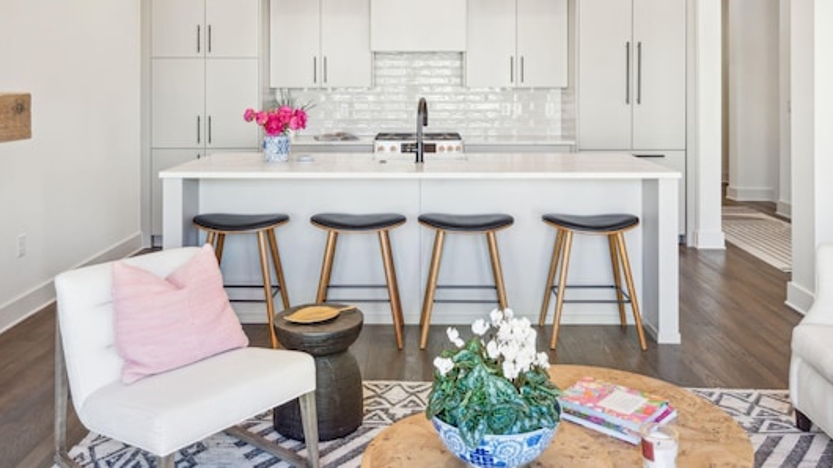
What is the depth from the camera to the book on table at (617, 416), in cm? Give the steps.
Edge pixels: (565, 389), (667, 424)
Real size across the view ≈ 28.4 cm
Size in the image = √((667 - 565)² + (424 - 389)²) = 108 px
Focal length ≈ 720 px
Depth = focal length · real size / size in the image = 720 · 28.4 / 108 = 189.3 cm
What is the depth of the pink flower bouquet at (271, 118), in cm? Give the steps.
Edge pixels: (244, 121), (307, 114)
Real size across the view ≈ 36.1 cm
Size in the image = √((307 - 244)² + (121 - 114)²) = 63 px
Depth = focal length · real size / size in the image = 720 · 36.1 / 63 = 412.6 cm
